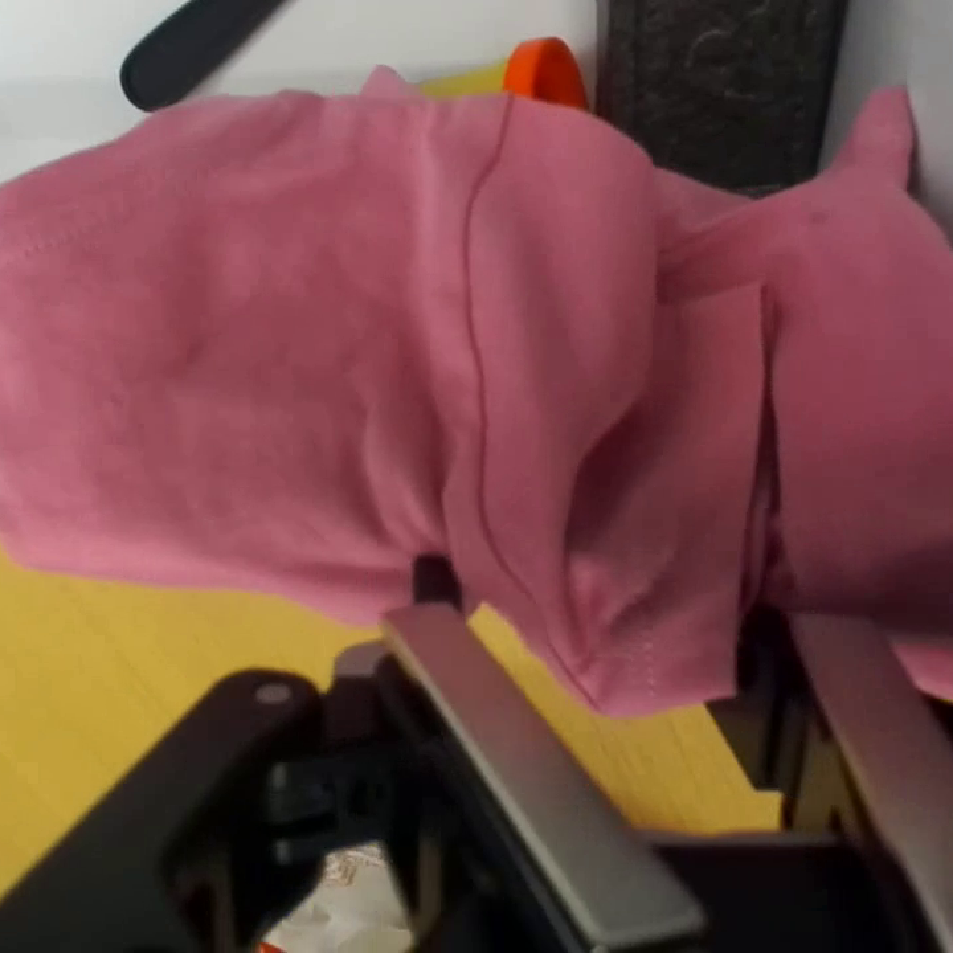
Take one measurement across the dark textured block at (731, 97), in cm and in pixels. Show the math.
True size ≈ 5.4 cm
Edge pixels: (597, 97), (830, 97)
Size in the image = 830 - 597 = 233 px
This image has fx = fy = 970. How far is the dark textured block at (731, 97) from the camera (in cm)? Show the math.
Depth = focal length * true size / size in the image = 970 * 5.4 / 233 = 22.5 cm
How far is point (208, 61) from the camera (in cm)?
27.7
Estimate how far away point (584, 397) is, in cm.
14.1
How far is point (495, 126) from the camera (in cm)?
15.4
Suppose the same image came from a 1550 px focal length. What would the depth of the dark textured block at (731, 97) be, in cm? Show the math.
Depth = focal length * true size / size in the image = 1550 * 5.4 / 233 = 35.9 cm
